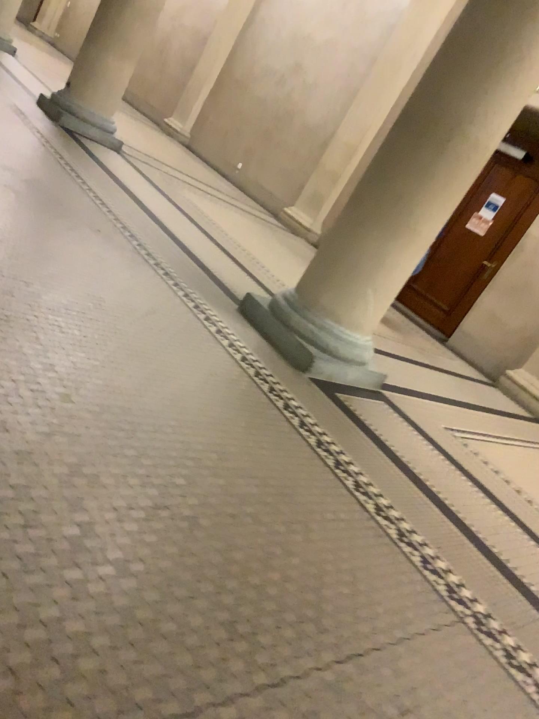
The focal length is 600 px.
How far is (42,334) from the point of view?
202cm

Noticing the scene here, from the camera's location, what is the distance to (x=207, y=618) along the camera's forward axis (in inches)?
51.2

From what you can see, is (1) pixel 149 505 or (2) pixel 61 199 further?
(2) pixel 61 199

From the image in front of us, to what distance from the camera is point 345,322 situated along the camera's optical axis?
3.39 meters

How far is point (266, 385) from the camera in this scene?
270 cm

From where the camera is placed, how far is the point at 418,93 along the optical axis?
309cm

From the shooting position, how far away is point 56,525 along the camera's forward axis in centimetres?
130

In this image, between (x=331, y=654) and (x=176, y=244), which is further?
(x=176, y=244)

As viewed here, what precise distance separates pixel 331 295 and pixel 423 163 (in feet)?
2.73

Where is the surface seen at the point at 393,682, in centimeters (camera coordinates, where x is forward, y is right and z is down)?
(144, 30, 80)

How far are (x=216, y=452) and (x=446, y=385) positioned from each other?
124 inches

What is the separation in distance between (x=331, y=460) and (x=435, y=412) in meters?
1.66

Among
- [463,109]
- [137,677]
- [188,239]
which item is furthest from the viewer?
[188,239]

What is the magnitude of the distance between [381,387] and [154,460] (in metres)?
2.24

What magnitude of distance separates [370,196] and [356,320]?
0.68 meters

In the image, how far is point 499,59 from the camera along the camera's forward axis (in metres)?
2.90

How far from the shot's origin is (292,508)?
1895 millimetres

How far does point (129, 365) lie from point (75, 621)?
114 cm

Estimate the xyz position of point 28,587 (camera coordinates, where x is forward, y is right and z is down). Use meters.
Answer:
(1.14, -0.46, 0.45)

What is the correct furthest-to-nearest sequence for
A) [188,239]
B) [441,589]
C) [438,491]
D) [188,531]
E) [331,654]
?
[188,239]
[438,491]
[441,589]
[188,531]
[331,654]

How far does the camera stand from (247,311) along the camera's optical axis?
3.49m

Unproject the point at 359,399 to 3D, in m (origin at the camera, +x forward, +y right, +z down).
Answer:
(3.26, 0.49, 0.26)

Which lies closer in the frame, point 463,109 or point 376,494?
point 376,494
